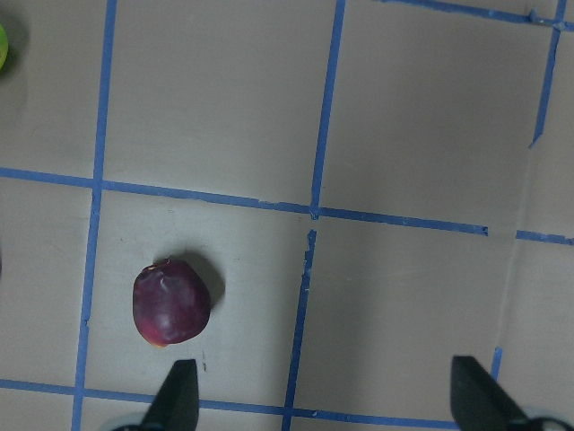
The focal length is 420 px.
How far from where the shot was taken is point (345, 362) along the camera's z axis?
1.598 feet

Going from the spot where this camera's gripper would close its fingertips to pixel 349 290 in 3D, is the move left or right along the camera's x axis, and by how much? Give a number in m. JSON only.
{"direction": "right", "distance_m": 0.056}

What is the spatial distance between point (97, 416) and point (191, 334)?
18.0 cm

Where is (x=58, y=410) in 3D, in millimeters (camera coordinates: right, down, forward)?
(-266, 223, 477)

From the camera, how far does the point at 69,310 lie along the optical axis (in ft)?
1.530

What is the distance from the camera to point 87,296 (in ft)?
1.529

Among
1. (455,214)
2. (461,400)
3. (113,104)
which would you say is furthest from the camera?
(455,214)

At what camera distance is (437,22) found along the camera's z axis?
17.89 inches

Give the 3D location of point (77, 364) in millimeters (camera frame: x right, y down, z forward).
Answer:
(-241, 167, 473)

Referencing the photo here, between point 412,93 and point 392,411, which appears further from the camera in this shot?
point 392,411

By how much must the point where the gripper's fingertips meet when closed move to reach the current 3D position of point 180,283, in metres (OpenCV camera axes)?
(-0.120, 0.008, 0.252)

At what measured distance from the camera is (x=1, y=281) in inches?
18.08

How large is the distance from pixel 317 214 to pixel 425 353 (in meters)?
0.210

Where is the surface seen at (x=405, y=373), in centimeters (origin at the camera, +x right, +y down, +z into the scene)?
(13.8, 18.5, 49.2)

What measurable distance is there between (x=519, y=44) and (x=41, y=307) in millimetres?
609

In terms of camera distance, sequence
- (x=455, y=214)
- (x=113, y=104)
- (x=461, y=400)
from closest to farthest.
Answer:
(x=461, y=400)
(x=113, y=104)
(x=455, y=214)

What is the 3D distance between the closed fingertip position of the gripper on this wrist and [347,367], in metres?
0.353

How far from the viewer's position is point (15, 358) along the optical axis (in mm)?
468

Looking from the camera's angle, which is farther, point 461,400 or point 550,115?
point 550,115

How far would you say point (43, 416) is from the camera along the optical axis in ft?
1.563

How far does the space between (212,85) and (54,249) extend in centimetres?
25.0

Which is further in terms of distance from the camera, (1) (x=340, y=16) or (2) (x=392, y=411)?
(2) (x=392, y=411)

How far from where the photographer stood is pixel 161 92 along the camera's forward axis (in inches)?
17.63

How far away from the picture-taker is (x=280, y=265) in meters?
0.472

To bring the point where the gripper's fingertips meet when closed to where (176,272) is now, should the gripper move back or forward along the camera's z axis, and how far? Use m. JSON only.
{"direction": "forward", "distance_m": 0.256}

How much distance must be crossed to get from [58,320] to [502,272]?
20.12 inches

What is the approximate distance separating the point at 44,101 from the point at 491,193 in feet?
1.652
